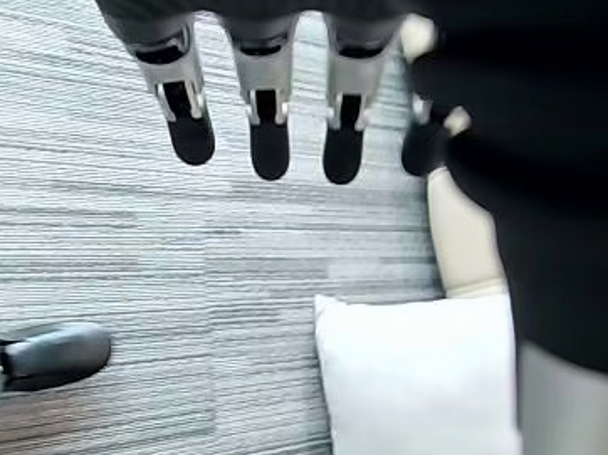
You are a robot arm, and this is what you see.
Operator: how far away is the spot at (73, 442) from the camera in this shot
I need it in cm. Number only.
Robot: 57.1
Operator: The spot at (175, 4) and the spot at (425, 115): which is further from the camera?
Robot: spot at (425, 115)
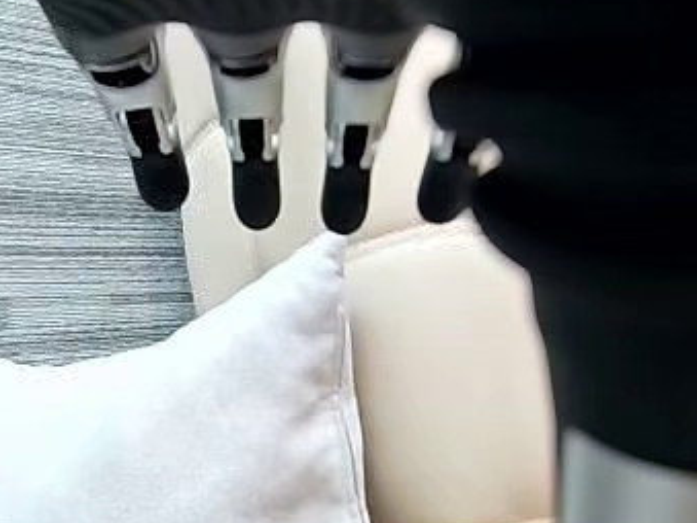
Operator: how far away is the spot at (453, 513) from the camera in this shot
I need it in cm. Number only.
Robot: 35.3
